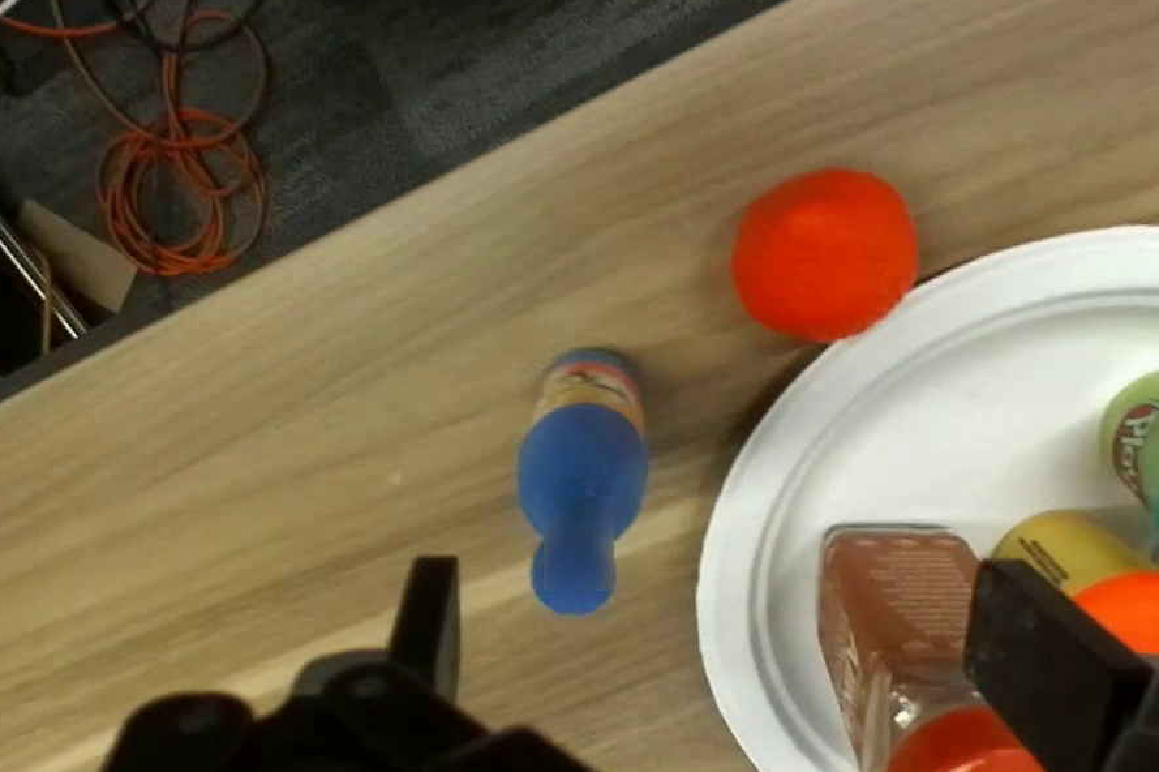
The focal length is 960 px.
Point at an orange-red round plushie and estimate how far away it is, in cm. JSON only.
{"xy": [825, 236], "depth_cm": 22.5}
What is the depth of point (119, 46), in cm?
137.3
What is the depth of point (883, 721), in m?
0.232
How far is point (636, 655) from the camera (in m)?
0.328
